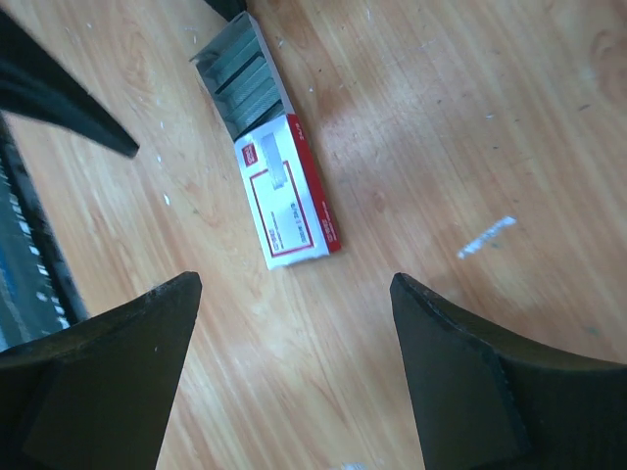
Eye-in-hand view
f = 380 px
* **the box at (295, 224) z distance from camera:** 184 millimetres
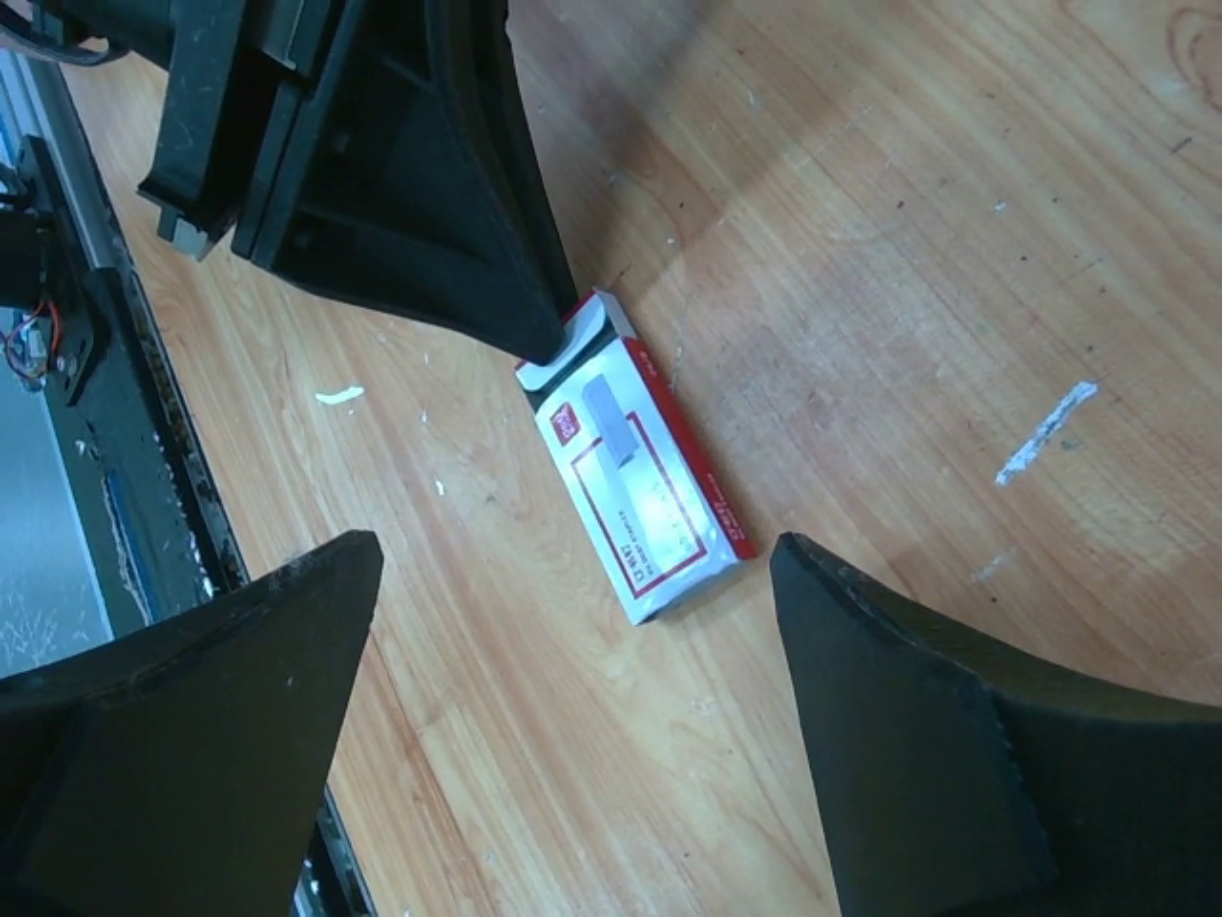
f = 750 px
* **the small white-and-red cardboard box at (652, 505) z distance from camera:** 194 millimetres
